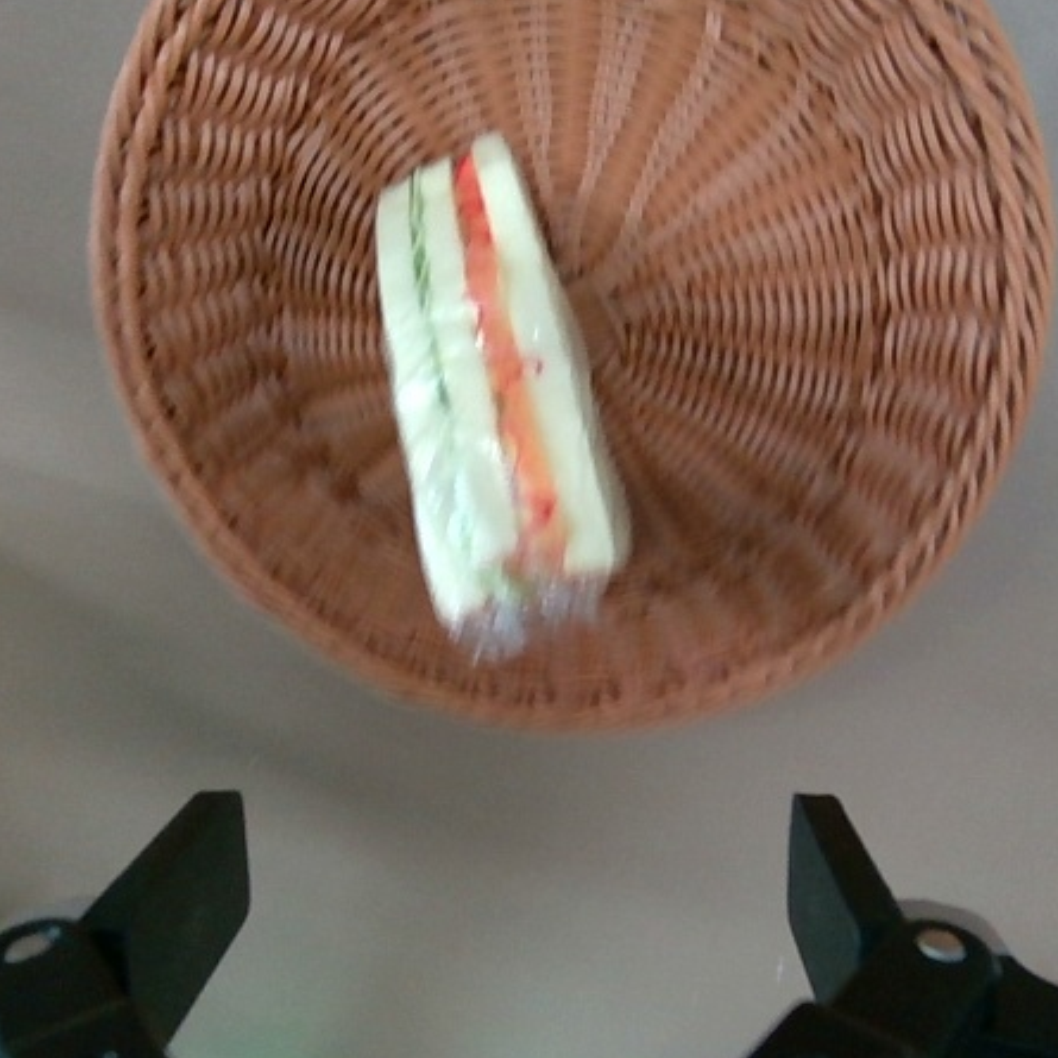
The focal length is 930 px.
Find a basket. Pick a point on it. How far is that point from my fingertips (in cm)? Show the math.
Where the fingertips would meet: pixel (525, 807), depth ≈ 16.3 cm
Basket: pixel (826, 286), depth ≈ 31.4 cm
Forward = object depth - fingertip depth = 31.4 - 16.3 = 15.1 cm
Right of the fingertips ≈ 9.1 cm
Down from the fingertips ≈ -12.9 cm
Distance = √(forward² + right² + down²) = √(15.1² + 9.1² + (-12.9)²) = 21.8 cm
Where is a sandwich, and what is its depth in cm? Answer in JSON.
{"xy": [502, 429], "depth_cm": 24.5}
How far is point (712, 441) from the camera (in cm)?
33.7
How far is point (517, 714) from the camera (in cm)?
33.7
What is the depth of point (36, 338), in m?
0.355
